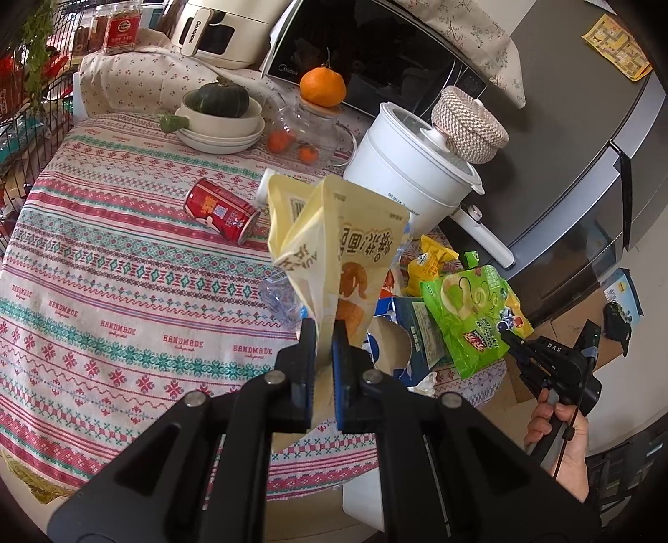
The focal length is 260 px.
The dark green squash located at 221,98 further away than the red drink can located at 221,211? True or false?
true
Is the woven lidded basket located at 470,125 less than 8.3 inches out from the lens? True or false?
false
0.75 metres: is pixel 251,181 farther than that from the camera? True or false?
false
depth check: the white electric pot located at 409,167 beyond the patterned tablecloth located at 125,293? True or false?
true
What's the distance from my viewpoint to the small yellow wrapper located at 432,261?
approx. 38.3 centimetres
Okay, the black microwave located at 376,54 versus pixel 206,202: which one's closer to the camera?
pixel 206,202
